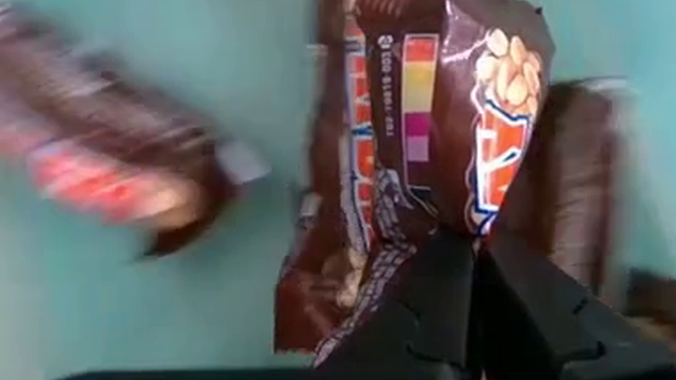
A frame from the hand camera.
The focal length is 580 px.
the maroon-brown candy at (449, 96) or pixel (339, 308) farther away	pixel (339, 308)
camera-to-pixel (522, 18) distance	100 millimetres
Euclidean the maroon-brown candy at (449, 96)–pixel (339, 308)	55 millimetres
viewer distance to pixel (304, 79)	158 millimetres
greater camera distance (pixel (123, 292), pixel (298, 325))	pixel (123, 292)
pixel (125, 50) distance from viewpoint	169 millimetres
